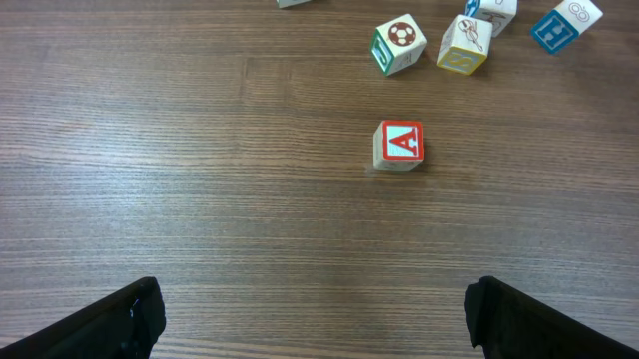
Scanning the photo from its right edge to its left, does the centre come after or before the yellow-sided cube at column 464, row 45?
after
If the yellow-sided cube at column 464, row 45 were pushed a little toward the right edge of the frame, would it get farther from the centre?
yes
